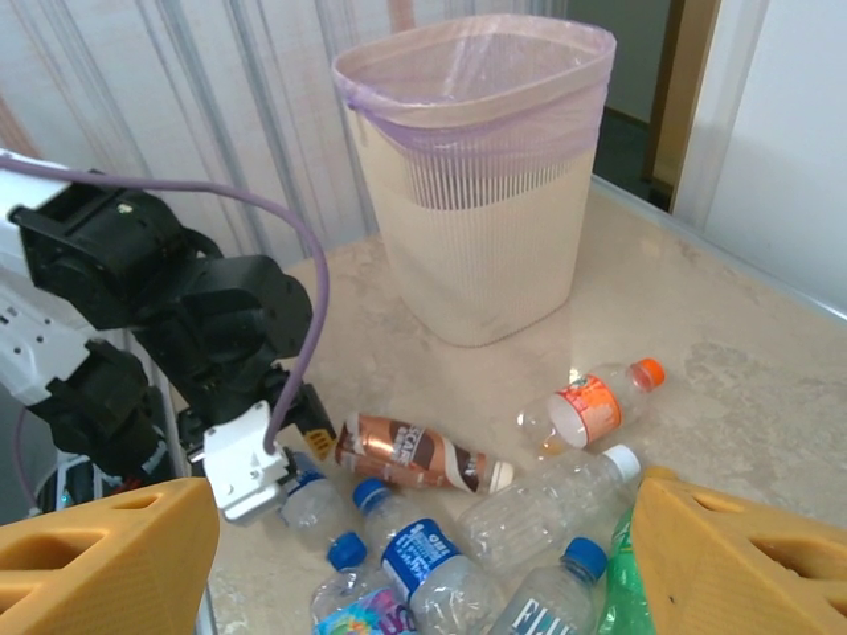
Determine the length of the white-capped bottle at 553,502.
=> 16.2 cm
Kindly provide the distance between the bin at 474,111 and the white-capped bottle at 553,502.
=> 33.1 cm
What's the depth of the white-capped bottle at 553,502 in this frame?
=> 44.0 cm
